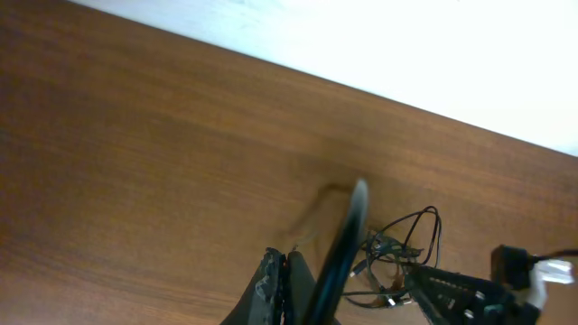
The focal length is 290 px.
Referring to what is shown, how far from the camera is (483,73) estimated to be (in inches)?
16.95

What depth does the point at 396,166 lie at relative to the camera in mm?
520

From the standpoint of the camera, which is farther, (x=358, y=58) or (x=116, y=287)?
(x=358, y=58)

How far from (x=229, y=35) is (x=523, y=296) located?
0.521m

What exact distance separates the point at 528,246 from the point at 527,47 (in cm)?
36.1

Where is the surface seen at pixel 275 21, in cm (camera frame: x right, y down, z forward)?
(-2.2, -21.1, 43.4)

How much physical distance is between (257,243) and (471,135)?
17.80 inches

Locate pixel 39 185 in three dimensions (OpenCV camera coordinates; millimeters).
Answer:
(-365, 33, 422)

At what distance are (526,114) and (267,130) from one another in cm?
44.3

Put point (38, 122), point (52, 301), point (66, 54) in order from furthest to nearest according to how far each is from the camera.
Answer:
point (66, 54)
point (38, 122)
point (52, 301)

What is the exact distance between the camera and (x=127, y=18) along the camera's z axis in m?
0.507

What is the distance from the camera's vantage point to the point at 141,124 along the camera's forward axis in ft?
1.532

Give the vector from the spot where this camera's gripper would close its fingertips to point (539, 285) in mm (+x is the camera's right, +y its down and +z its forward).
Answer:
(252, 90, 197)

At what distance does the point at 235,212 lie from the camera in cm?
45.7

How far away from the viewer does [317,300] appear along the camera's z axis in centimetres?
6.4

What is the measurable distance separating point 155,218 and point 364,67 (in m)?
0.407

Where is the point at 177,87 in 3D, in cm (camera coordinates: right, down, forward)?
(-18.9, -12.7, 49.2)

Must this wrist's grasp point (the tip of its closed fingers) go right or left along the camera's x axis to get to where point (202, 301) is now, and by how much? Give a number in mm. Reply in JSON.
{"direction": "left", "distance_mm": 124}

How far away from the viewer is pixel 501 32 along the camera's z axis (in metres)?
0.358

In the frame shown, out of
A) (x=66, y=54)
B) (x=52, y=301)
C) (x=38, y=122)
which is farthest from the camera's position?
(x=66, y=54)

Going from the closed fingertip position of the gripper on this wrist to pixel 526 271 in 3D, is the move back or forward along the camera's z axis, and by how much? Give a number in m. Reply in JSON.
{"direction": "forward", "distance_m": 0.206}

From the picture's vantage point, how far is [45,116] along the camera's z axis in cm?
44.7

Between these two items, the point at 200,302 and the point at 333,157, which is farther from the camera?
the point at 333,157

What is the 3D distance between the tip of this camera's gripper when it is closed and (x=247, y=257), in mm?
371

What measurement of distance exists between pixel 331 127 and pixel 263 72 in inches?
6.18

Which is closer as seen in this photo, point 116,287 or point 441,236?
point 116,287

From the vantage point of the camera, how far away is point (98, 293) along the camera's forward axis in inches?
15.83
